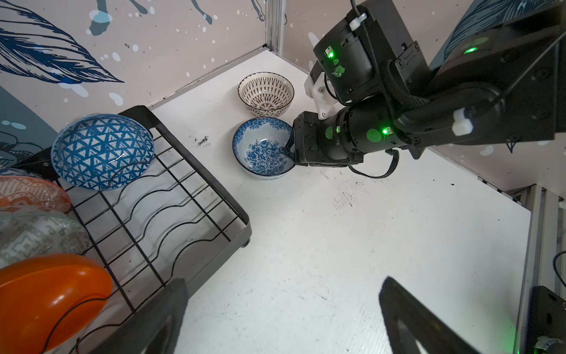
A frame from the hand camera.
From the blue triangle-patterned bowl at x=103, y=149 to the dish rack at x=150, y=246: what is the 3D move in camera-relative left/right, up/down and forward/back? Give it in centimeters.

10.8 cm to the right, 13.2 cm down, 4.7 cm back.

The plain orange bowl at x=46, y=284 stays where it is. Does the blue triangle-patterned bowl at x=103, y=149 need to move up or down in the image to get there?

Down.

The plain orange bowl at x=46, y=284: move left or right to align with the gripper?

Right.

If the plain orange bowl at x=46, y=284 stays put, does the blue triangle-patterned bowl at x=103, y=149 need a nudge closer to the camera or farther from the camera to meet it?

Closer.

